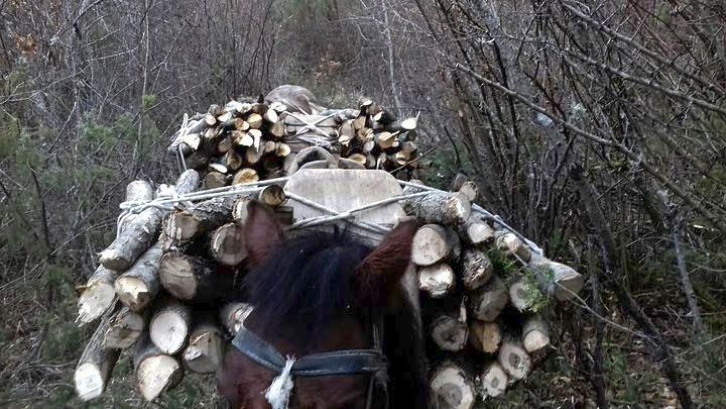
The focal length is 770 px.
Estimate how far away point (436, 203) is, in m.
2.84
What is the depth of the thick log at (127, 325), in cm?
262.9
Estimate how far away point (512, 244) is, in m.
2.84
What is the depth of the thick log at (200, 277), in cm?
260.2
